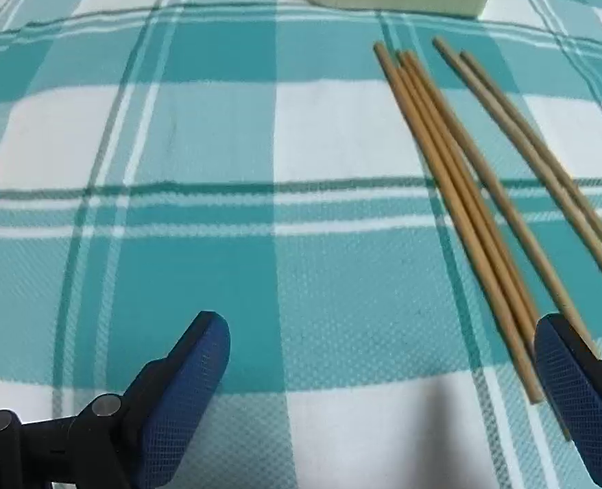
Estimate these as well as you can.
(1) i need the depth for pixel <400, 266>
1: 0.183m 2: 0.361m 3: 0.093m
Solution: 1
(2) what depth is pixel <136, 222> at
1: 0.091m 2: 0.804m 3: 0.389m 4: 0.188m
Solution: 4
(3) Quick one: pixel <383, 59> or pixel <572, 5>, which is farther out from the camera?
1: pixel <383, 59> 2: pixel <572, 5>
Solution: 2
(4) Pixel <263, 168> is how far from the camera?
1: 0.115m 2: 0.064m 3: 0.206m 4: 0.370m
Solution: 3
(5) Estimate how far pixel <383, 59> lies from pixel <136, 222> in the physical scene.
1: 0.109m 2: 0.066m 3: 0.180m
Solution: 3
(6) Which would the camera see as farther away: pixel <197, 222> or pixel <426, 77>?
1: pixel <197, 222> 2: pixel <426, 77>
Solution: 2
